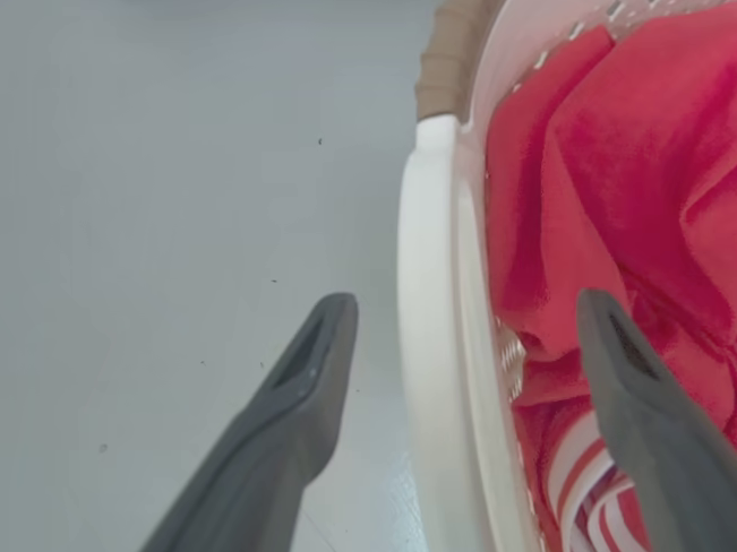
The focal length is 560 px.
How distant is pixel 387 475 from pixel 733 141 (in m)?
0.20

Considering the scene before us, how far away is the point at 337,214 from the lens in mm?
264

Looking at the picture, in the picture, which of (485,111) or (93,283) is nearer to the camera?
(485,111)

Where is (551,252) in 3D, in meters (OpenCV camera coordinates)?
(0.043, -0.005, 0.125)

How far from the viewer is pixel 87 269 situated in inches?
11.59

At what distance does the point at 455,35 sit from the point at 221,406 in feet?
0.71

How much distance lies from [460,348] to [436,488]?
0.074ft

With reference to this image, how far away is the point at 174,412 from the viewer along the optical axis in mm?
280

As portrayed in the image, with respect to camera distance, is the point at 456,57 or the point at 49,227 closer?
the point at 456,57

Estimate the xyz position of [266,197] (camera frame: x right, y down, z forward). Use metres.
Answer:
(-0.047, -0.038, 0.274)

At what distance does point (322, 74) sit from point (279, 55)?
0.079 feet

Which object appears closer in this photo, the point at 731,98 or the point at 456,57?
the point at 456,57

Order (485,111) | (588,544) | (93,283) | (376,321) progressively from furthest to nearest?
(93,283), (376,321), (588,544), (485,111)

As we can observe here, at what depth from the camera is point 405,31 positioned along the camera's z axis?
0.26 meters

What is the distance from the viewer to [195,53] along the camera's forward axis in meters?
0.28

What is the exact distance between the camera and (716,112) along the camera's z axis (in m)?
0.13

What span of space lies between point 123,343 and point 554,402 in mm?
218

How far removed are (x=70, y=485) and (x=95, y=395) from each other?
43 millimetres

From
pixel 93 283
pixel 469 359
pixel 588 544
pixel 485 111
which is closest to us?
pixel 469 359

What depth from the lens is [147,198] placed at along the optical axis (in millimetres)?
288

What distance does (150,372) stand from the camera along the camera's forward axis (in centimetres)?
28.4

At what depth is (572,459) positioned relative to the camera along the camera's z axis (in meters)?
0.14

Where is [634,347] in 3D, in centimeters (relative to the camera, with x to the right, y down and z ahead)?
(4.0, 1.1, 8.0)
